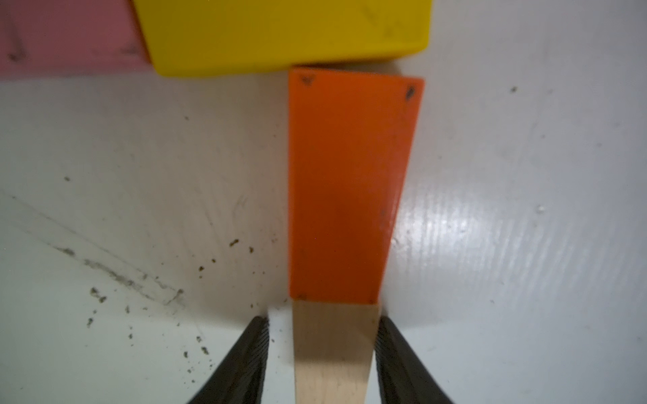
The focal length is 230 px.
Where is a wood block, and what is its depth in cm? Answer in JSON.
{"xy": [332, 350], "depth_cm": 7.9}
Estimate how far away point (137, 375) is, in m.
0.115
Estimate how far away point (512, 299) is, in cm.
8.7
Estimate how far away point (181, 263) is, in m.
0.086
